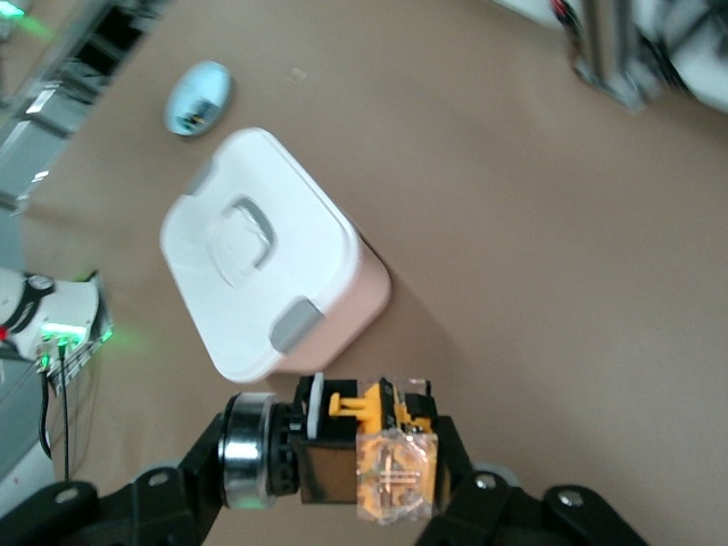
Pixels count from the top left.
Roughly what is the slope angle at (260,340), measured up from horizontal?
3 degrees
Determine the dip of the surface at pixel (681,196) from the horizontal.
0 degrees
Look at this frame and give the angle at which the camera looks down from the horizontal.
54 degrees
